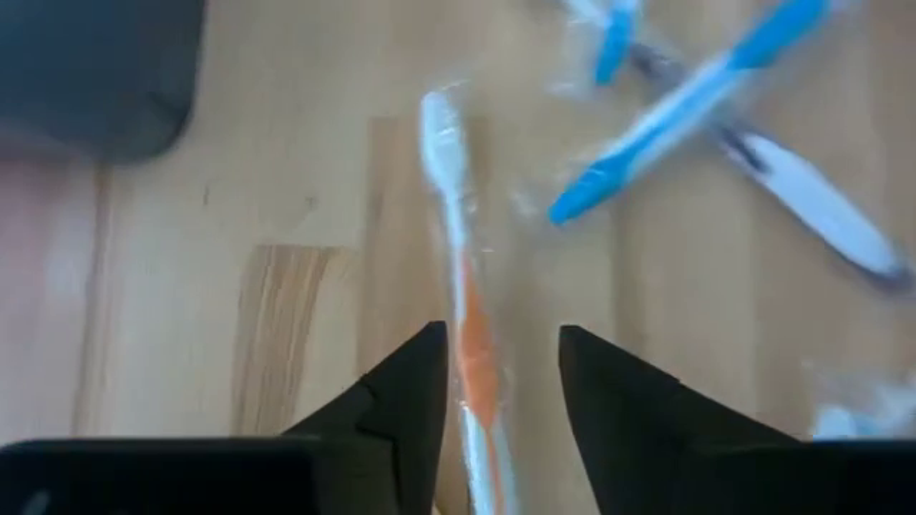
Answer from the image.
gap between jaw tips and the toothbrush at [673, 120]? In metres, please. 0.094
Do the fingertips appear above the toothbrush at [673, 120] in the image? no
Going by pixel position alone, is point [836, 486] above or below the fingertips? below
